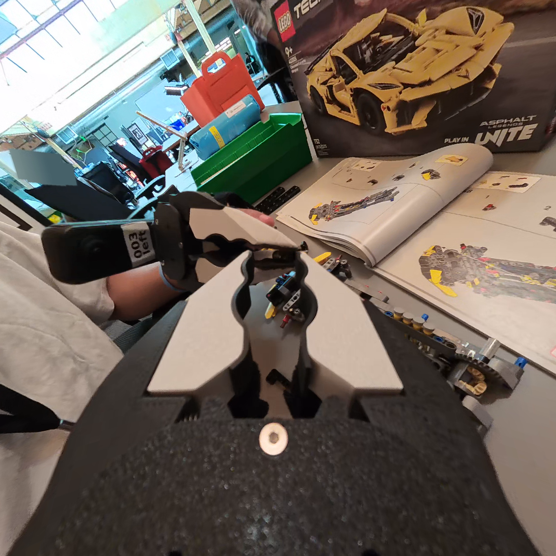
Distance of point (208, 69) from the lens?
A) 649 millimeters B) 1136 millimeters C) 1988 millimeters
B
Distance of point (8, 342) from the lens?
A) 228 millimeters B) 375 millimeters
A
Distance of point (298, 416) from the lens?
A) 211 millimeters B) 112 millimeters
A
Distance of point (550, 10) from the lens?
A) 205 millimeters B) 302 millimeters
A
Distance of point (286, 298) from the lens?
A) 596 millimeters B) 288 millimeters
B
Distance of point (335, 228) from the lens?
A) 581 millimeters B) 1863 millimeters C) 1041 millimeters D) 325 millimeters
D
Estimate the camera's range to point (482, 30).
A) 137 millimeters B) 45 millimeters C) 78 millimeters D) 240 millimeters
D
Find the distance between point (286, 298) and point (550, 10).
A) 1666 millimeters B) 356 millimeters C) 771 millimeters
B
